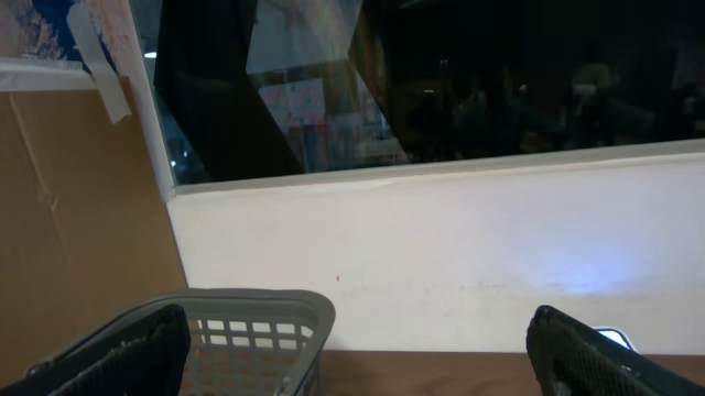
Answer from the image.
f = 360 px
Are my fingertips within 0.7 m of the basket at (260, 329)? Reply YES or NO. YES
